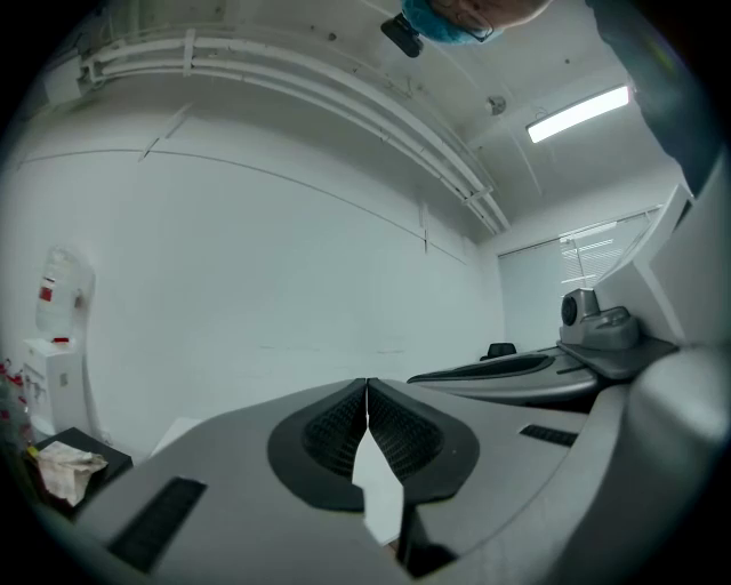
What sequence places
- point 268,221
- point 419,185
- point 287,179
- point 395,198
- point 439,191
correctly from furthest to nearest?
point 439,191, point 419,185, point 395,198, point 287,179, point 268,221

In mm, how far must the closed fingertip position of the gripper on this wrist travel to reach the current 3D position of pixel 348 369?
1028

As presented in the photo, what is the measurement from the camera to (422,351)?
1399mm

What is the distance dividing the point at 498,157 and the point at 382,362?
127.55 inches

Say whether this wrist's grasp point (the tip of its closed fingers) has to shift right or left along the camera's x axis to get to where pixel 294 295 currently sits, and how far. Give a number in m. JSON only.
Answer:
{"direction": "left", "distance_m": 0.417}

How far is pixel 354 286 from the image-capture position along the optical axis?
1.168m

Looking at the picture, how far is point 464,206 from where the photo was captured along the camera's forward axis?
2537mm

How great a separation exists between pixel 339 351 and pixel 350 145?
189.8 centimetres

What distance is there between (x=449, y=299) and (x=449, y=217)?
1231 mm

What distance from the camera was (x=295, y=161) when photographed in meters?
1.080

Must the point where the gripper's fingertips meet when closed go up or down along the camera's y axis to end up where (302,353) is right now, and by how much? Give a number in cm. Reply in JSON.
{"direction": "down", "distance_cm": 28.4}

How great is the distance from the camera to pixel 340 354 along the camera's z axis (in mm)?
1031

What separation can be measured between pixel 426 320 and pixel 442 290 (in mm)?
427

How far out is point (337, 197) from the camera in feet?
4.013

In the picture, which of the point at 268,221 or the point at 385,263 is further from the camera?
the point at 385,263

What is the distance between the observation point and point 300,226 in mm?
1033

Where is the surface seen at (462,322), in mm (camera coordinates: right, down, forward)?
(1110, 330, 1813)

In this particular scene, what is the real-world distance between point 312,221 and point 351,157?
90.7cm

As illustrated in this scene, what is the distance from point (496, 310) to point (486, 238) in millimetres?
1168

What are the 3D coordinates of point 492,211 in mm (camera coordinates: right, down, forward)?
(1747, -1126, 1914)

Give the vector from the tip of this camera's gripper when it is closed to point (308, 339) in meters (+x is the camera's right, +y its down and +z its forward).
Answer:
(-0.332, 0.212, 0.841)

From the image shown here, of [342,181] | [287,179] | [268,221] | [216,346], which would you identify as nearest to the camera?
[216,346]

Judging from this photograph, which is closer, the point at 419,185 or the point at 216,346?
the point at 216,346

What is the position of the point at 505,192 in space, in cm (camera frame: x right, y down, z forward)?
(229.3, -166.4, 211.6)

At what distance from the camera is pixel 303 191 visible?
107.6 cm

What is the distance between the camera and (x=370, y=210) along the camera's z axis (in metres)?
1.371

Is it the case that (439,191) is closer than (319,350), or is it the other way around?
(319,350)
